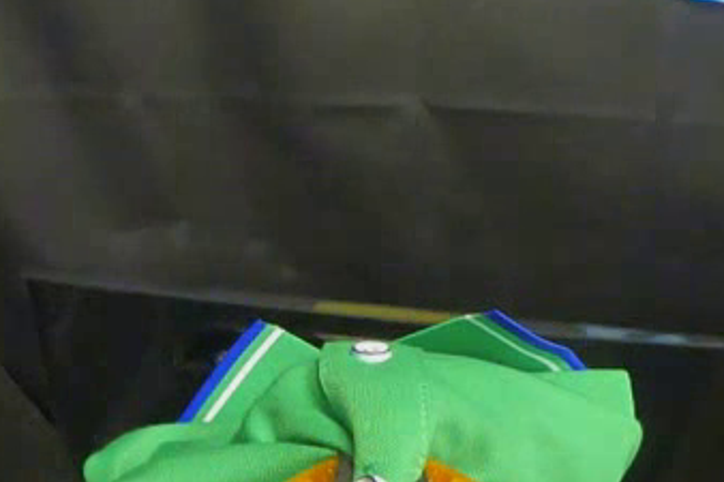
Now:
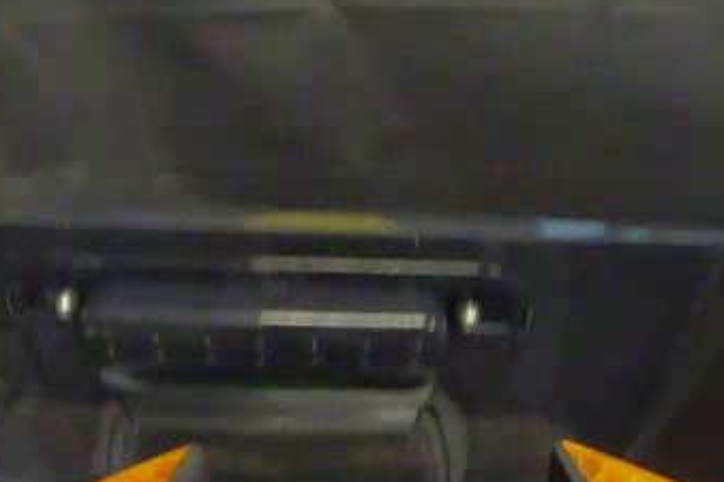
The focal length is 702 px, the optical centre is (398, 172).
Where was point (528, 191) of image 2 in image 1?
[588, 287]
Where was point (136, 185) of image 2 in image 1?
[224, 255]
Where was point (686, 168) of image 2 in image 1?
out of view
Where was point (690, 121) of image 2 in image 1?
out of view
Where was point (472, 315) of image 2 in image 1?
moved
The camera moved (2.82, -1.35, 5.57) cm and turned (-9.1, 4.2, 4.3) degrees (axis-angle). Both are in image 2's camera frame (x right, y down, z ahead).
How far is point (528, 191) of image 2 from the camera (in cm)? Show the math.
In image 1: (588, 287)
Lens distortion: too large to triangulate
Depth by eye ≈ 82.8 cm
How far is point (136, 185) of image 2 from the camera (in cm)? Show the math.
In image 1: (224, 255)
Lens distortion: too large to triangulate
Depth by eye ≈ 71.1 cm
